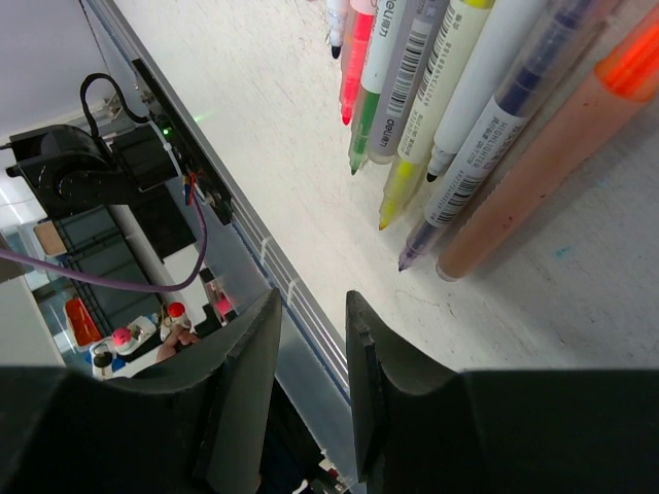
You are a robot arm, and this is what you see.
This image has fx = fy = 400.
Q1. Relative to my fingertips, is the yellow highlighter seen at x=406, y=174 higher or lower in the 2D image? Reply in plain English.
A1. In the 2D image, the yellow highlighter seen at x=406, y=174 appears higher than the fingertips.

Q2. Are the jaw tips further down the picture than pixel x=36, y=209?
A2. Yes.

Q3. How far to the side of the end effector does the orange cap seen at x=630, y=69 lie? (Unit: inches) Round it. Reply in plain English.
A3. I need to move sideways to line up with the orange cap seen at x=630, y=69, and the move is 2 in to the right.

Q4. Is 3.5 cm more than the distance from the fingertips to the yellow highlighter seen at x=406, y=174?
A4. no

